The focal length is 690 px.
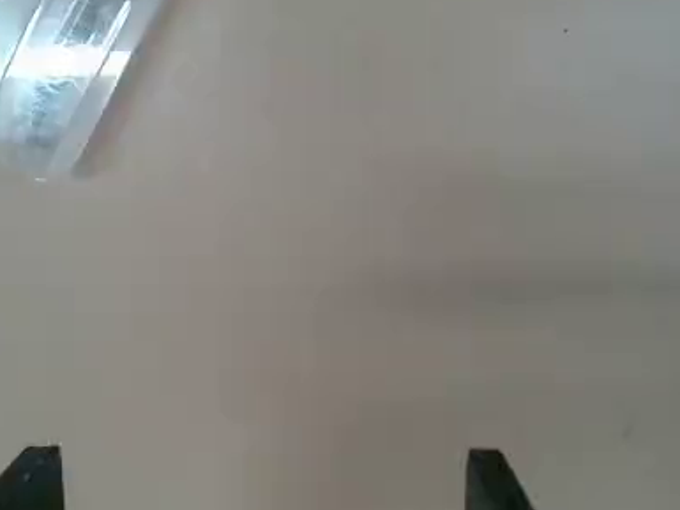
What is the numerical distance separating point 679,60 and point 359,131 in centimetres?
29.9

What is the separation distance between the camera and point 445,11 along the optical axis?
0.610 m

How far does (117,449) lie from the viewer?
666 mm

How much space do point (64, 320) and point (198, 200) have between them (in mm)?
173

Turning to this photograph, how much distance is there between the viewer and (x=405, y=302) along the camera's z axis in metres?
0.659

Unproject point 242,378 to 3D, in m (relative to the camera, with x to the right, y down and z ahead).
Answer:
(-0.095, 0.119, 0.662)

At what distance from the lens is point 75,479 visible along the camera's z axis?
66.9cm

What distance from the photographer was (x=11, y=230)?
2.025 feet

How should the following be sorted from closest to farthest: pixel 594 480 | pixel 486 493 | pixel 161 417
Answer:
pixel 486 493
pixel 161 417
pixel 594 480

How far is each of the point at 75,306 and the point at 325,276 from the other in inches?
9.38

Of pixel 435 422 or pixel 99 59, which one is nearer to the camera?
pixel 99 59

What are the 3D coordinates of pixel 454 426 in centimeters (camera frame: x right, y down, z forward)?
(11.2, 16.9, 68.7)

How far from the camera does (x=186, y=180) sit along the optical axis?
621 mm

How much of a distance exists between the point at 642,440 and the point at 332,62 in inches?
19.03

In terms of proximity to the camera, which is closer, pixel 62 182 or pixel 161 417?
pixel 62 182

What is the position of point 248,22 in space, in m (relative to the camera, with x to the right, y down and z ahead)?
(-0.082, -0.207, 0.598)

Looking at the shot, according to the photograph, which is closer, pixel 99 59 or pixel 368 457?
pixel 99 59

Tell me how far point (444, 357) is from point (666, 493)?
10.94 inches

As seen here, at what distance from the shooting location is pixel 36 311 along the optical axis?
0.634 meters

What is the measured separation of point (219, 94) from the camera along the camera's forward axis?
0.608 metres

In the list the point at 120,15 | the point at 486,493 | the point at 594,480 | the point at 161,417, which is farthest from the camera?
the point at 594,480

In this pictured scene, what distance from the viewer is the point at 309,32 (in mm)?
604

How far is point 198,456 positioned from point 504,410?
0.999 feet
